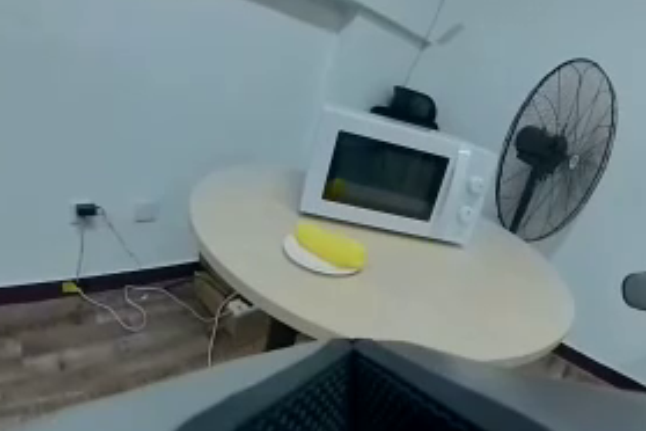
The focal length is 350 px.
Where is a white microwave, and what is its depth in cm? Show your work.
Location: (378, 172)
Edge pixels: (311, 158), (484, 193)
Size in pixels = √((484 - 311)² + (193 - 158)²) = 177 px
True size ≈ 41.5 cm
Depth = focal length × true size / size in pixels = 350 × 41.5 / 177 = 82.1 cm
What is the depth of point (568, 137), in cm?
128.9
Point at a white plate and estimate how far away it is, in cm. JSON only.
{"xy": [297, 251], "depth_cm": 62.1}
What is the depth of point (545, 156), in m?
1.274
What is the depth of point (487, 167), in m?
0.792
